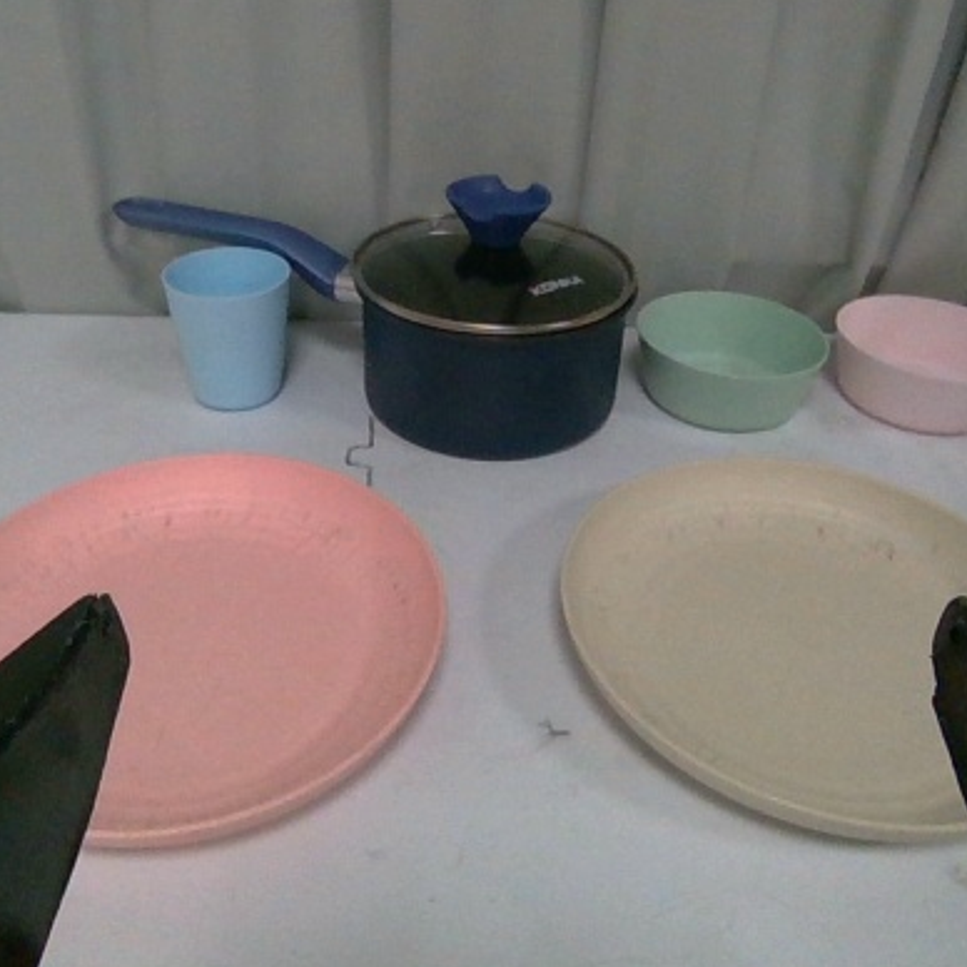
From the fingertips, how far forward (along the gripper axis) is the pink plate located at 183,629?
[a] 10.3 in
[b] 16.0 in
a
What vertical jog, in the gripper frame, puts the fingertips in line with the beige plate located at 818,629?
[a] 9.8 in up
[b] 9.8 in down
b
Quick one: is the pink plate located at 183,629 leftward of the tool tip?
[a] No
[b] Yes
b
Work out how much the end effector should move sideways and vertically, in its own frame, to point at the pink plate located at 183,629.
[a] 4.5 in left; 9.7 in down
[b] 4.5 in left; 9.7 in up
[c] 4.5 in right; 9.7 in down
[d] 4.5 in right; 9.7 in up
a
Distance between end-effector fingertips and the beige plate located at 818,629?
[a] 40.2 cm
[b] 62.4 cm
a
